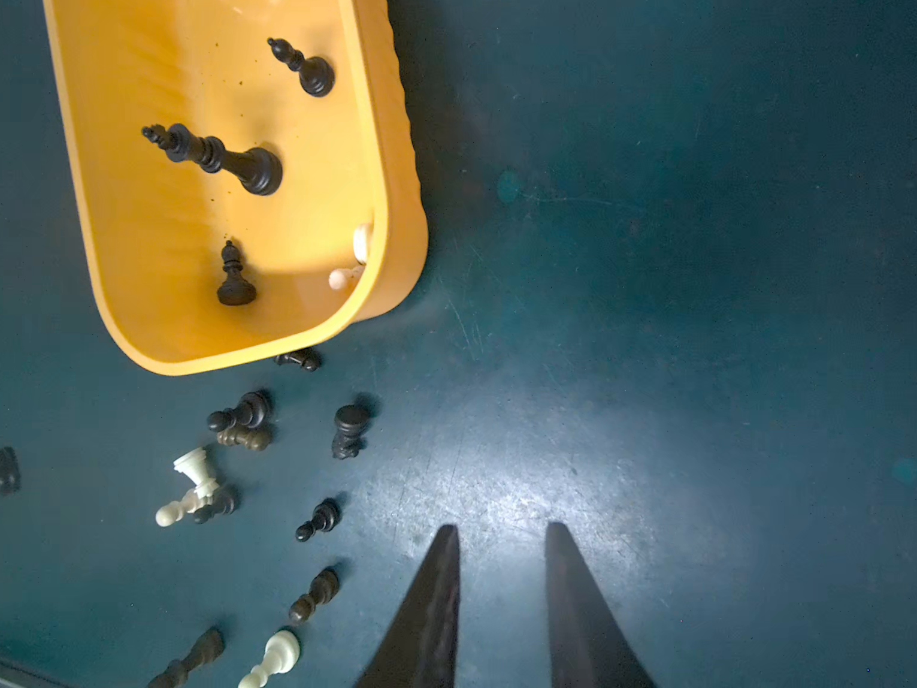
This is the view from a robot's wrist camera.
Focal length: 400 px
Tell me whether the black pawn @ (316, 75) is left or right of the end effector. Left.
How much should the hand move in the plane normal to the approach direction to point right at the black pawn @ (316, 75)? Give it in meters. 0.099 m to the left and 0.103 m up.
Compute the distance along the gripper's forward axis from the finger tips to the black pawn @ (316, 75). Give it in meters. 0.197 m.
